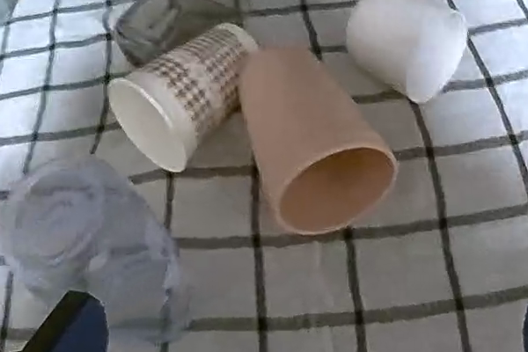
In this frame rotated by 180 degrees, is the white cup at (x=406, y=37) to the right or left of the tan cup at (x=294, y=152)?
Left.
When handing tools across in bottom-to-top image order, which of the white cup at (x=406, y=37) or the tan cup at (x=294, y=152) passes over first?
The tan cup.
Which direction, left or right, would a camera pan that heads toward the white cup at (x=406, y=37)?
Right.
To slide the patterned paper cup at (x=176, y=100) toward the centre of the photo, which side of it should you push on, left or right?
Left.
